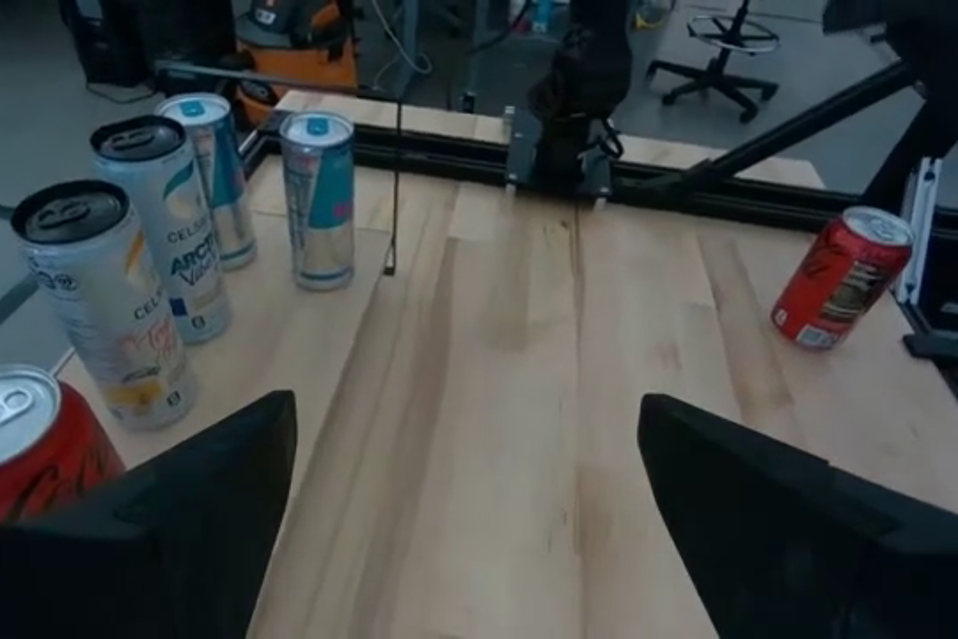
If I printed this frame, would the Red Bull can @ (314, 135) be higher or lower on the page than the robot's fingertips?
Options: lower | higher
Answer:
higher
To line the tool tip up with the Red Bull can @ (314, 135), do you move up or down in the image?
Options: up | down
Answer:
up
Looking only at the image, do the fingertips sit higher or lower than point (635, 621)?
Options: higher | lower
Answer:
higher
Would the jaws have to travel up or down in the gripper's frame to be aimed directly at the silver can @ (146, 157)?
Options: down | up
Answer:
up
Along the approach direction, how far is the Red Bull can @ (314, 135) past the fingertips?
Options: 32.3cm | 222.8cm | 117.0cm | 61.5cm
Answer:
32.3cm
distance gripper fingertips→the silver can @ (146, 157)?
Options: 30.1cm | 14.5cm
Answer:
30.1cm
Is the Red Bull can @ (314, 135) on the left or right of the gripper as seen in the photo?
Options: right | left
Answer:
left
